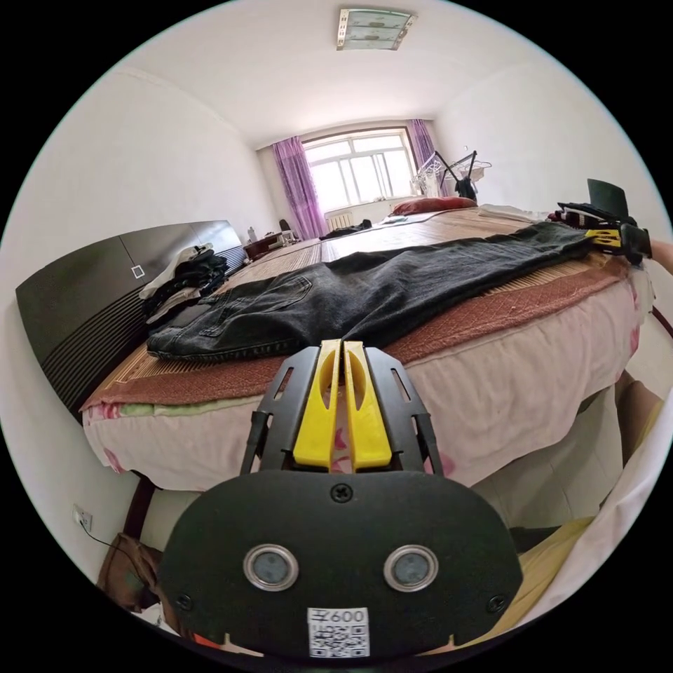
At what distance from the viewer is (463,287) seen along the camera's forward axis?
0.293 metres

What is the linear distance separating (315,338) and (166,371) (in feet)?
1.291

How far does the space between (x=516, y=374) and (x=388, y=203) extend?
6322 millimetres

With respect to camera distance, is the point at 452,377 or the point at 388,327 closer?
the point at 452,377

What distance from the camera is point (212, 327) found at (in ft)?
1.336

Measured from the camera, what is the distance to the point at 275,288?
0.519 metres

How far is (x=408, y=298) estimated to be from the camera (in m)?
0.325

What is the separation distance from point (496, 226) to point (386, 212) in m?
5.304

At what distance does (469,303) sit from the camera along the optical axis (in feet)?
0.922

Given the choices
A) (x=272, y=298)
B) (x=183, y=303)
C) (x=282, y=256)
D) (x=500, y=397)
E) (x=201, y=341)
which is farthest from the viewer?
(x=282, y=256)

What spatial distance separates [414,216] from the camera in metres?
1.788

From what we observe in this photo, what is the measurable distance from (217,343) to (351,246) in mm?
943

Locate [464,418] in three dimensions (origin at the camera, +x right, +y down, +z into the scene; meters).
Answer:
(0.152, 0.093, 0.202)

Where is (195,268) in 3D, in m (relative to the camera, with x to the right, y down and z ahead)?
(-0.885, -0.455, 0.978)

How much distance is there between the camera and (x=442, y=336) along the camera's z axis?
24.6 cm

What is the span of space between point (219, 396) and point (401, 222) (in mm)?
2123

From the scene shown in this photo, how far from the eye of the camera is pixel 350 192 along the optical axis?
477.7 cm

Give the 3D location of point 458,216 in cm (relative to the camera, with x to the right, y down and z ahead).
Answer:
(89.5, -93.7, 114.9)

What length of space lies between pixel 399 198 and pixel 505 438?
6439 mm

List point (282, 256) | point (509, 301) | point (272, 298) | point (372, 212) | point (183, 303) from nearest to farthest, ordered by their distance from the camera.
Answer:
point (509, 301) → point (272, 298) → point (183, 303) → point (282, 256) → point (372, 212)

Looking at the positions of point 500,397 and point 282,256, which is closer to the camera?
point 500,397

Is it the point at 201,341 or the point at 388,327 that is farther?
the point at 201,341

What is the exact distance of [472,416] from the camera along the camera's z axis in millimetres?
201
